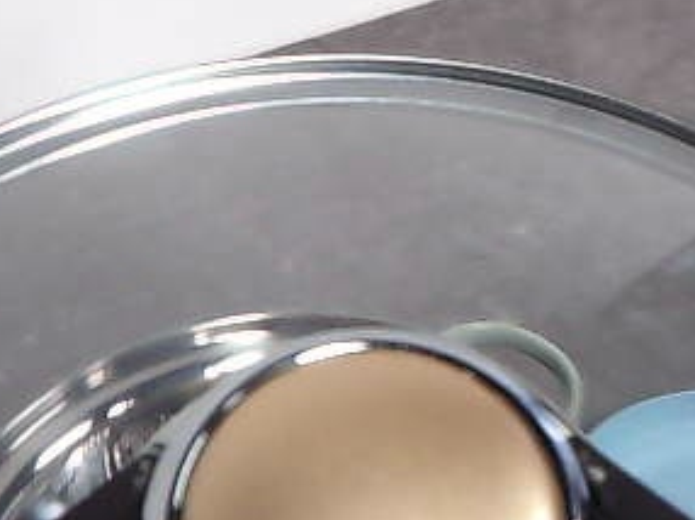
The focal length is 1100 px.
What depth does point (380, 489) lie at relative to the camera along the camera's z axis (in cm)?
10.0

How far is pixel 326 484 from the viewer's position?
101 mm

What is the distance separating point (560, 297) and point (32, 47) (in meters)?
0.454

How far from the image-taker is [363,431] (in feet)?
0.341

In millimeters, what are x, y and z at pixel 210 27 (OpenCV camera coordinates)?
(-105, -179, 849)

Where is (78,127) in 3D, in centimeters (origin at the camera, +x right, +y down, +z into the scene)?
(-4.8, -2.4, 19.8)

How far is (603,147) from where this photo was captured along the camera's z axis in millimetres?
206

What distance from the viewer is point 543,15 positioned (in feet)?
3.026

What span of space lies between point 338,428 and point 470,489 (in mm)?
14

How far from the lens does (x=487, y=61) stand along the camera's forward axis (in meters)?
0.867

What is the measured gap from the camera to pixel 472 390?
0.107 metres

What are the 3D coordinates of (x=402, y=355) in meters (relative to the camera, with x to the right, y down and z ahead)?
(0.005, 0.010, 0.110)

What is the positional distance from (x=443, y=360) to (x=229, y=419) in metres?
0.022

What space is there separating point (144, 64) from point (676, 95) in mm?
402

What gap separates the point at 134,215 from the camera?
0.691ft

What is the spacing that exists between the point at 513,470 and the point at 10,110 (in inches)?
29.69

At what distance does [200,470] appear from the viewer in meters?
0.102
